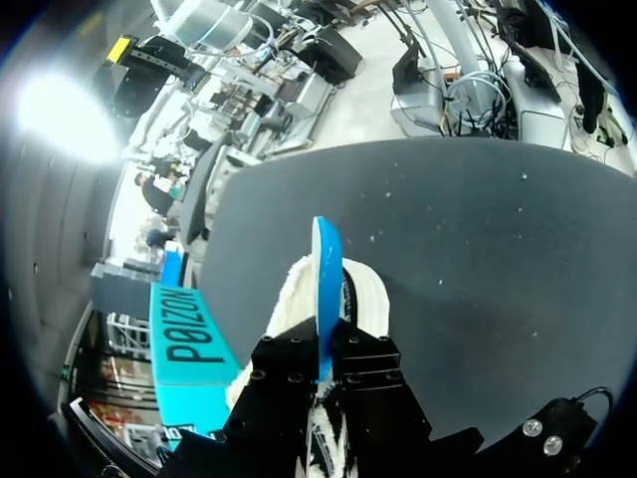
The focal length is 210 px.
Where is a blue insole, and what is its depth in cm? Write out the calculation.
Pixel: (327, 274)
Edges: (316, 299), (341, 298)
Size in the image = √((341 − 316)² + (299 − 298)²) = 25 px
Physical size ≈ 1.3 cm
Distance from the camera = focal length × physical size / size in the image = 210 × 1.3 / 25 = 10.9 cm
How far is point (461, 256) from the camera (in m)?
0.13
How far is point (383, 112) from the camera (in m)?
1.18
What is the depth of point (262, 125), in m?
2.59
